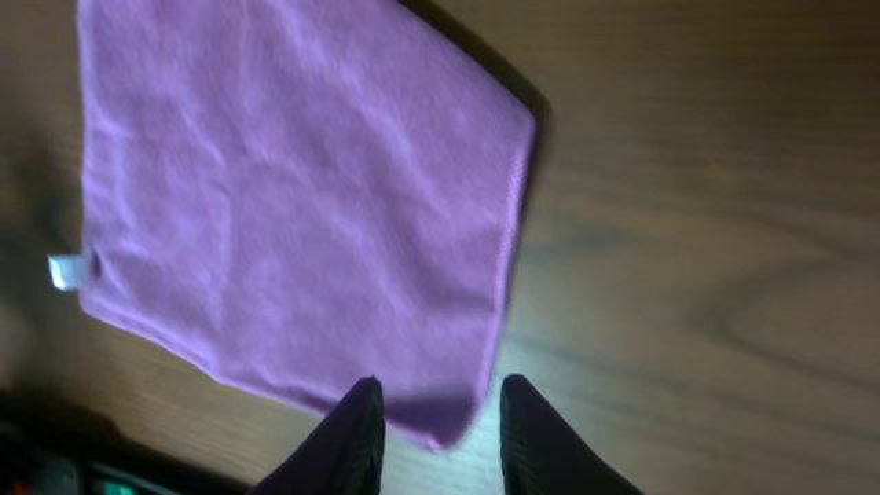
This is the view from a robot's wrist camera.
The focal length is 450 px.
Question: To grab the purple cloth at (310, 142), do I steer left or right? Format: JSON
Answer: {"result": "left"}

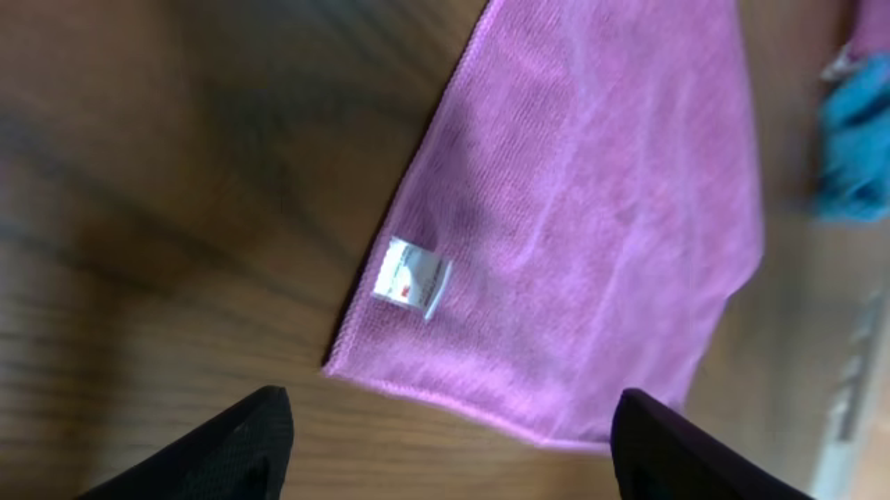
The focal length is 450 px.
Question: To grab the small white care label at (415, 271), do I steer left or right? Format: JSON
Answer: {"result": "left"}

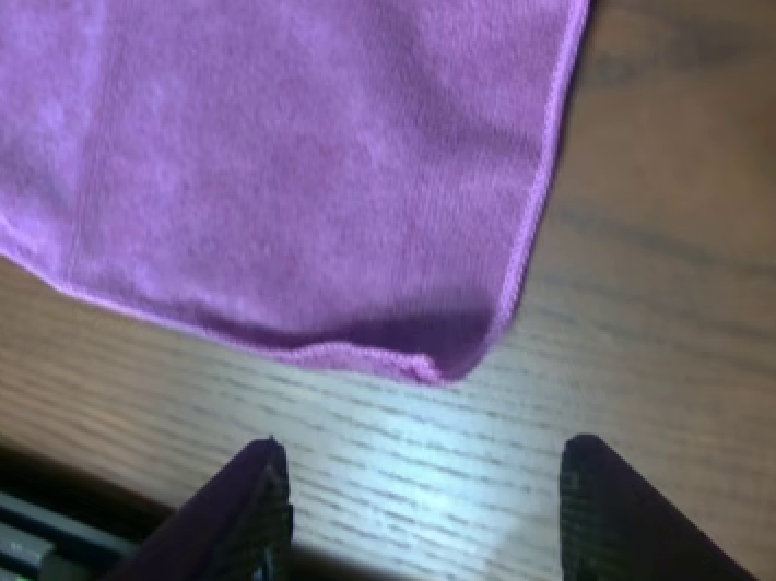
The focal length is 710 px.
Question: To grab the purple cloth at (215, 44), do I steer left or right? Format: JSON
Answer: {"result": "left"}

